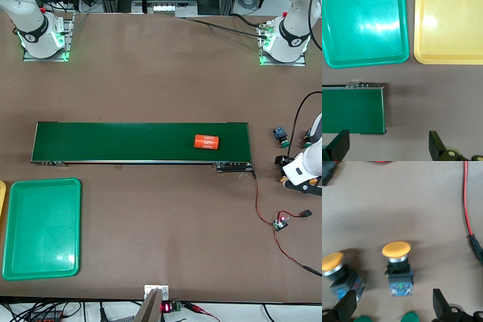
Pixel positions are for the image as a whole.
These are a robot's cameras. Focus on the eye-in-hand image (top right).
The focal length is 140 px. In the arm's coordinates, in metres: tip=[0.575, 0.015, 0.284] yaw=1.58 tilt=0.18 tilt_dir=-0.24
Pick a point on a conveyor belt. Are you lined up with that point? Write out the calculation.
Conveyor belt: at (333, 111)
Where the gripper would land: (398, 77)
Gap right in the image ≈ -0.197 m
Gap up in the image ≈ -0.085 m
Image right, in the arm's axes = (cos(yaw), sin(yaw)) = (cos(1.58), sin(1.58)) = (-0.009, 1.000)
Image up, in the arm's axes = (-sin(yaw), cos(yaw)) = (-1.000, -0.009)
Move = gap right × image right + gap up × image up = -0.197 × (-0.009, 1.000) + (-0.085) × (-1.000, -0.009) = (0.087, -0.196) m
Goal = tip + move = (0.575, 0.015) + (0.087, -0.196) = (0.662, -0.181) m
Distance to move = √(0.087² + (-0.196)²) = 0.214 m
Lined up (within 0.02 m)? 0.214 ≥ 0.02, so no
